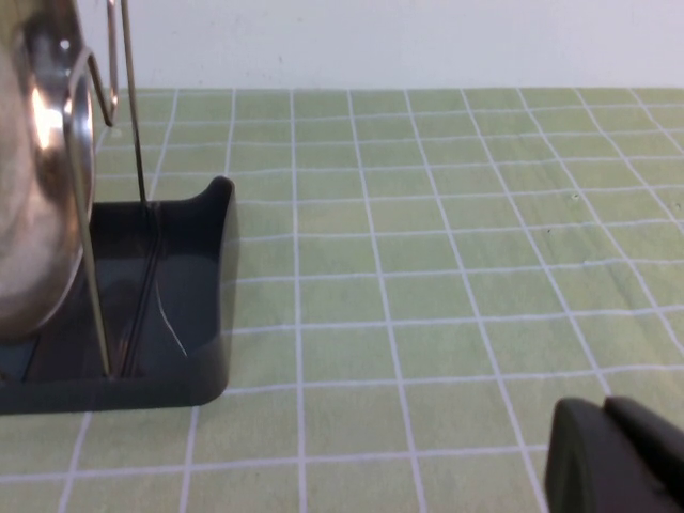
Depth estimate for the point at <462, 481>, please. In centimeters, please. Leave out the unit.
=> 34.4
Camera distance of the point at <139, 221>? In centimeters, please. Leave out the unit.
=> 47.1
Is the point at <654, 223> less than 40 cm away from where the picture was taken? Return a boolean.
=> false
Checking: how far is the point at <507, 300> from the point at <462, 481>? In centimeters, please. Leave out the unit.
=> 14.8
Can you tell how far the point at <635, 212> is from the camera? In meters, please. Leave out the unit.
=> 0.533
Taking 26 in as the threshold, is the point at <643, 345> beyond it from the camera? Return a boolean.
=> false
